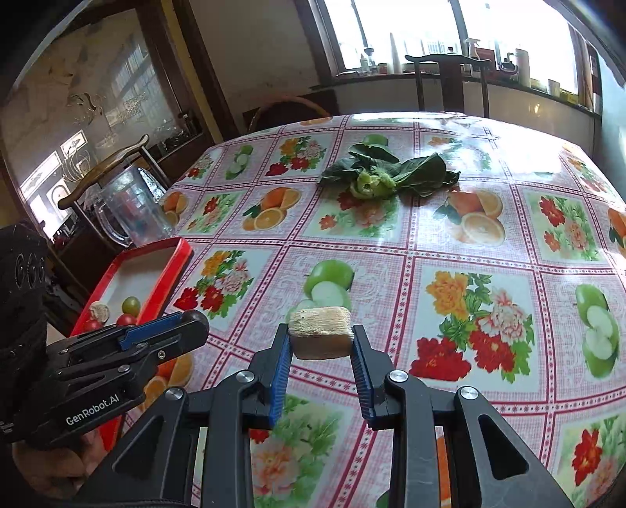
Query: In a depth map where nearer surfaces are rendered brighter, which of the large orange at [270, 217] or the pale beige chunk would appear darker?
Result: the large orange
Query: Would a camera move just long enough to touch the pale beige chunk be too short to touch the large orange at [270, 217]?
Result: yes
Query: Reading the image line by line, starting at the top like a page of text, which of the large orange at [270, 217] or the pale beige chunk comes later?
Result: the pale beige chunk
